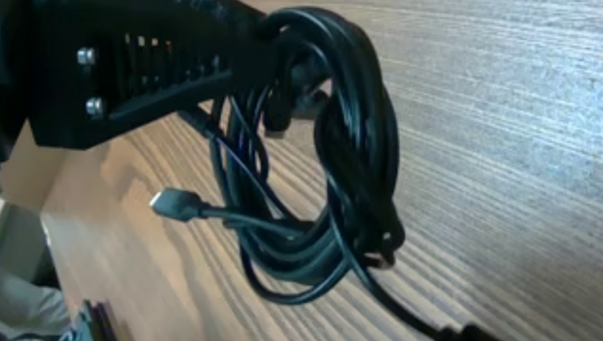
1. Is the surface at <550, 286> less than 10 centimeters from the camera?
no
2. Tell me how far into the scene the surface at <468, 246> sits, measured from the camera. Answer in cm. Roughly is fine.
Its depth is about 28 centimeters.
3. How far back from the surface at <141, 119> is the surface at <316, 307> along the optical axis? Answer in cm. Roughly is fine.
Looks like 14 centimeters.
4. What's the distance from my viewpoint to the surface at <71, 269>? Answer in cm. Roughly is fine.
Depth: 73 centimeters.
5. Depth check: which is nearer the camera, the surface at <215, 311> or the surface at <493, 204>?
The surface at <493, 204> is closer.
